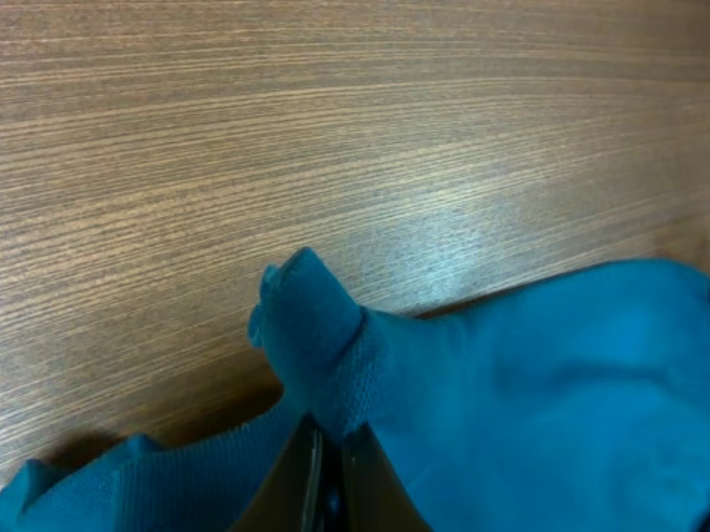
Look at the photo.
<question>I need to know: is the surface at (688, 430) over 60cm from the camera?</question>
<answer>No</answer>
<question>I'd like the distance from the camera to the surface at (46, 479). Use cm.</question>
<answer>~17.6cm</answer>
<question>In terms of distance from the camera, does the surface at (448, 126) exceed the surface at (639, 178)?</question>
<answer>No</answer>
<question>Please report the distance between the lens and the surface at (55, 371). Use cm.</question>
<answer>~18.9cm</answer>
